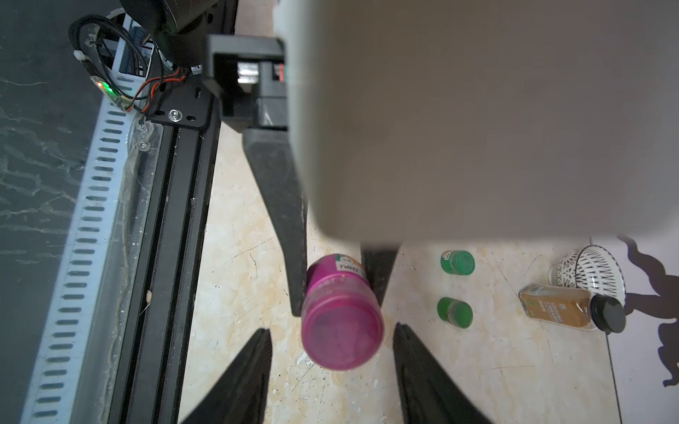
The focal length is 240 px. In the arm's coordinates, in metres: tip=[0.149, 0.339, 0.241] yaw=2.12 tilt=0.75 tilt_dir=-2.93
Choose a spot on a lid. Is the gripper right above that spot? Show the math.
Lid: at (341, 338)
Spot straight below the gripper: (332, 339)
Gap right in the image ≈ 0.003 m
Gap up in the image ≈ 0.002 m
Image right, in the arm's axes = (cos(yaw), sin(yaw)) = (cos(2.12), sin(2.12)) = (-0.522, 0.853)
Image up, in the arm's axes = (-sin(yaw), cos(yaw)) = (-0.853, -0.522)
Move = gap right × image right + gap up × image up = 0.003 × (-0.522, 0.853) + 0.002 × (-0.853, -0.522) = (-0.003, 0.002) m
New position = tip + move = (0.149, 0.339) + (-0.003, 0.002) = (0.146, 0.341) m
Distance to move = √((-0.003)² + 0.002²) = 0.004 m
Lined up (within 0.02 m)? 0.004 < 0.02, so yes
